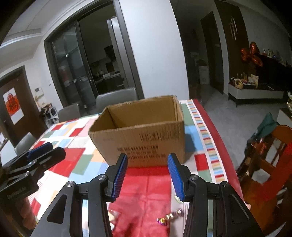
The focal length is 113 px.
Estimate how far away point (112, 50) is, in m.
2.877
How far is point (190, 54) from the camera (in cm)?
292.6
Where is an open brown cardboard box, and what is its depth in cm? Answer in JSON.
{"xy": [140, 135], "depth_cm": 23.9}
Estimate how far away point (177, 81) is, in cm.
129.5
